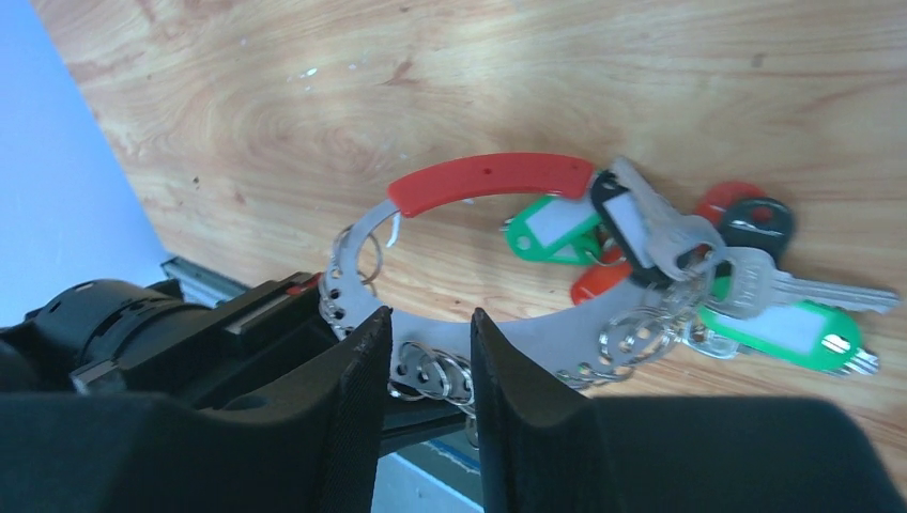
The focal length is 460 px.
Relative to the key at x=678, y=232, is steering to the left a move away from or toward it? -> Away from.
In the camera image, is it false that the red curved clip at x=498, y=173 isn't on the green tag at x=804, y=331's right? -> No.
If the key at x=678, y=232 stays put and the red curved clip is nudged so they separate, which way is the red curved clip nudged, right or left, as the camera sees it? -> Left.
If every pixel's y were replaced by height minus y, which side would the green tag at x=804, y=331 land on, left or right? -> Right.
